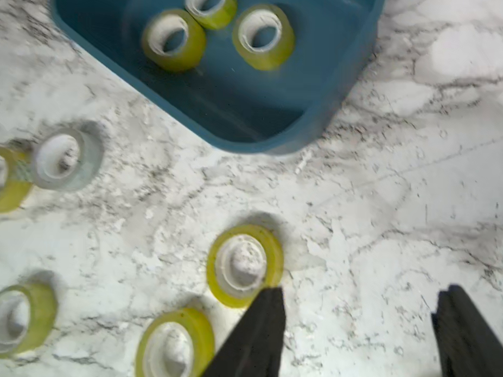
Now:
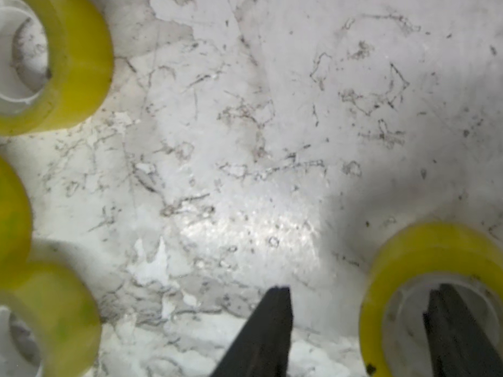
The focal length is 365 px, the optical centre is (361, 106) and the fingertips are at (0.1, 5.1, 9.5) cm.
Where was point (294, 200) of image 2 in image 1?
[367, 365]
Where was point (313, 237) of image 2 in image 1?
out of view
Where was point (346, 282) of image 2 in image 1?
out of view
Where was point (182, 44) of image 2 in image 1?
[319, 268]
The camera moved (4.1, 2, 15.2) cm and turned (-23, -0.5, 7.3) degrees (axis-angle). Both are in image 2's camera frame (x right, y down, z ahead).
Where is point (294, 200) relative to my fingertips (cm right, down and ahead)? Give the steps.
Same point in image 1: (367, 365)
Lens distortion: small
Without the rotation = (367, 365) rotated by (23, 0.5, -7.3) degrees = (388, 184)
Shift in x = 388 - 294 = 94 px
Pixels from centre = 388 - 361 = 27 px
Depth = (focal length * move right - pixels from centre * move ahead) / shift = (365 * 4.1 - 27 * 15.2) / 94 = (1496.5 - 410.4) / 94 = 1086.1 / 94 = 11.6 cm
Right of the camera ~ -2.1 cm
Down from the camera ~ 2.8 cm
Offset = (right, down, depth) - fingertips = (-2.1, 2.8, 11.6) - (0.1, 5.1, 9.5) = (-2.2, -2.3, 2.1) cm
Between the fingers? no
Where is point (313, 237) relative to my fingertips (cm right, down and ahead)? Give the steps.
Same point in image 1: out of view, so can't triangulate
Depth ~ 12.0 cm
Right of the camera ~ -1.6 cm
Down from the camera ~ 4.0 cm
Offset = (right, down, depth) - fingertips = (-1.6, 4.0, 12.0) - (0.1, 5.1, 9.5) = (-1.7, -1.1, 2.5) cm
Between the fingers? no
